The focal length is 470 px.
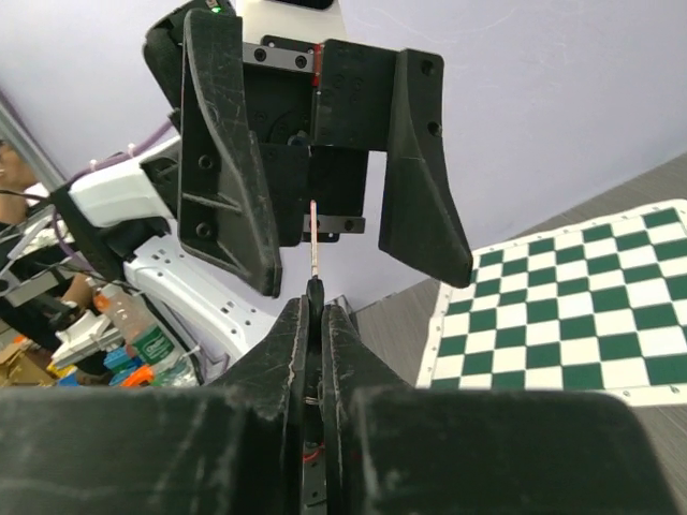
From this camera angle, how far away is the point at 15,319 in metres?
1.27

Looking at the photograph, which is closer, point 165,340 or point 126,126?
point 126,126

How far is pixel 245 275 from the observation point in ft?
0.54

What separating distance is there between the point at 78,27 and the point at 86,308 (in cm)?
93.3

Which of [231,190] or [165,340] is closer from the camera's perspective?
[231,190]

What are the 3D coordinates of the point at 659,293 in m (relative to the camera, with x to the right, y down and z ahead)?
(0.343, 0.039, 0.514)

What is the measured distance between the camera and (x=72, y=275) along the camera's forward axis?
0.80 meters

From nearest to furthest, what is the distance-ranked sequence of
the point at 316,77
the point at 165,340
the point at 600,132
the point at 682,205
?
the point at 316,77
the point at 682,205
the point at 600,132
the point at 165,340

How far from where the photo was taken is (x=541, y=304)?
1.932 feet

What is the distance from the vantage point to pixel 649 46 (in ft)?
2.36

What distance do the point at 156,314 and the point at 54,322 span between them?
689mm

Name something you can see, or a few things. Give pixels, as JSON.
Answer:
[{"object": "key", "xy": [312, 238]}]

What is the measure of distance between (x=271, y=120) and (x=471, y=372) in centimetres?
42.4

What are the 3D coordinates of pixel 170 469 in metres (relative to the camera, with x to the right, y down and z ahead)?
(-0.012, 0.014, 0.030)

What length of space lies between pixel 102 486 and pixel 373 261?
0.81m

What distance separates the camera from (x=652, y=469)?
1.27 inches

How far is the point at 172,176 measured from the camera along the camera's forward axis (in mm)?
347

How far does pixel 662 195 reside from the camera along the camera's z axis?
0.65 m
